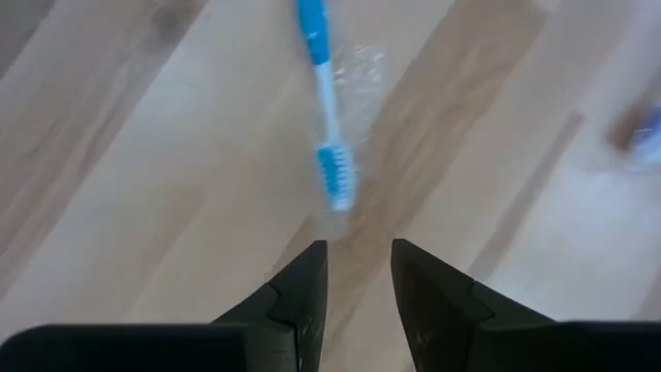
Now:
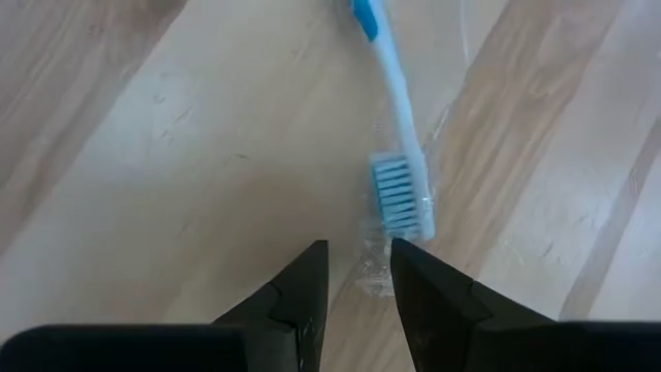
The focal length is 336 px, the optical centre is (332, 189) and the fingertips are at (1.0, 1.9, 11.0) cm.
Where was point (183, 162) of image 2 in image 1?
[184, 150]
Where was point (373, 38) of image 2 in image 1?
[316, 66]
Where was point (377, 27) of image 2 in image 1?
[320, 57]
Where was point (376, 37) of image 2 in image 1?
[318, 66]
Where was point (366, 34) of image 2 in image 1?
[312, 60]
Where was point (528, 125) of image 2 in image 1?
[448, 125]
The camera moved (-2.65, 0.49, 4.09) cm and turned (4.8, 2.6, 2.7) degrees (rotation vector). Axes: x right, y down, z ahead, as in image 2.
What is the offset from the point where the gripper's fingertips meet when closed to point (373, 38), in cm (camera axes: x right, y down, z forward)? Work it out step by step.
In image 1: (316, 66)
Lens distortion: small
Without the rotation = (316, 66) rotated by (-4.8, -2.6, -2.7) degrees = (296, 98)
Disparity in x = 296 - 373 = -77 px
Pixels from centre = 296 - 332 = -36 px
Depth = (focal length * move right - pixels from centre * move ahead) / disparity = (336 * (-2.65) - (-36) * 4.09) / (-77) = (-890.4 - (-147.24)) / (-77) = -743.16 / (-77) = 9.7 cm
Right of the camera = (x - centre x) * depth / focal length = (373 - 332) * 9.7 / 336 = 1.2 cm
Down from the camera = (y - centre y) * depth / focal length = (38 - 189) * 9.7 / 336 = -4.4 cm
Offset = (right, down, depth) - fingertips = (1.2, -4.4, 9.7) - (1.0, 1.9, 11.0) = (0.2, -6.3, -1.3) cm
Between the fingers? no
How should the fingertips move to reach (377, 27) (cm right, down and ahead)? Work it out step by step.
In image 1: (320, 57)
Lens distortion: small
Without the rotation = (320, 57) rotated by (-4.8, -2.6, -2.7) degrees = (300, 89)
Disparity in x = 300 - 377 = -77 px
Pixels from centre = 300 - 332 = -32 px
Depth = (focal length * move right - pixels from centre * move ahead) / disparity = (336 * (-2.65) - (-32) * 4.09) / (-77) = (-890.4 - (-130.88)) / (-77) = -759.52 / (-77) = 9.9 cm
Right of the camera = (x - centre x) * depth / focal length = (377 - 332) * 9.9 / 336 = 1.3 cm
Down from the camera = (y - centre y) * depth / focal length = (27 - 189) * 9.9 / 336 = -4.8 cm
Offset = (right, down, depth) - fingertips = (1.3, -4.8, 9.9) - (1.0, 1.9, 11.0) = (0.3, -6.7, -1.1) cm
Between the fingers? no
